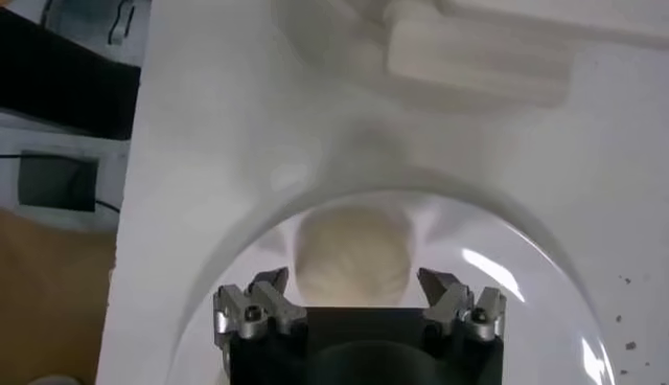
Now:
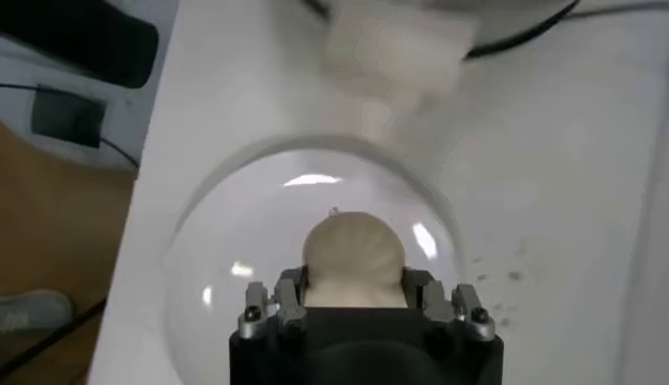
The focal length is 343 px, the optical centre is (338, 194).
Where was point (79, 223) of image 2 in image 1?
[86, 294]
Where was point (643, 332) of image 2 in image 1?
out of view
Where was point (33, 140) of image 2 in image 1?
[25, 213]
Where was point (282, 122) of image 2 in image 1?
[310, 159]
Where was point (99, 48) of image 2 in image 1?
[83, 101]
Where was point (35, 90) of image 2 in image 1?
[19, 157]
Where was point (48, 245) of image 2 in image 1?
[54, 323]
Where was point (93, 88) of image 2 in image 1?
[82, 146]
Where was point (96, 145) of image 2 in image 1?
[92, 209]
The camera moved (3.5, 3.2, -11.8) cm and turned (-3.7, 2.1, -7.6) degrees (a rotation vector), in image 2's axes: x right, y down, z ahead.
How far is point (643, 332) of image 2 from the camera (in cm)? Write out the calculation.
Same point in image 1: out of view, so can't triangulate
Estimated depth ≈ 41.5 cm
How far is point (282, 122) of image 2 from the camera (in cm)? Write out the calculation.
Same point in image 1: (310, 159)
Lens distortion: small
Without the rotation = (310, 159) rotated by (3.7, -2.1, 7.6) degrees = (303, 132)
Parallax in x = 303 − 282 = 21 px
Pixels from centre = 303 − 338 = -35 px
Depth = (focal length × move right − pixels from centre × move ahead) / parallax = (343 × 3.5 − (-35) × (-11.8)) / 21 = (1200.5 − 413) / 21 = 787.5 / 21 = 37.5 cm
